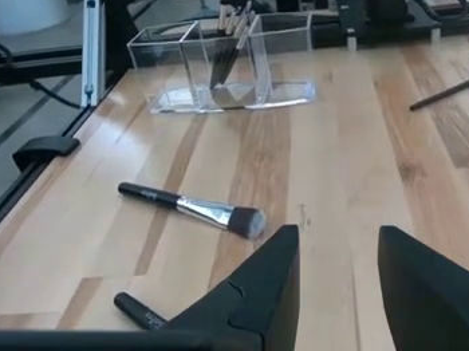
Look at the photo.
Input: Side of the thin dark brush handle at <160, 197> with respect to the end effector: left or right? Format: JSON
Output: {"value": "left"}
Input: which way to nudge the arm for the makeup brush at <237, 219>, left or right
Format: JSON
Output: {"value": "left"}
Input: How far forward is the thin dark brush handle at <160, 197>, measured from the fingertips along where the gripper points? Use cm. Format: JSON
Output: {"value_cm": 20.7}
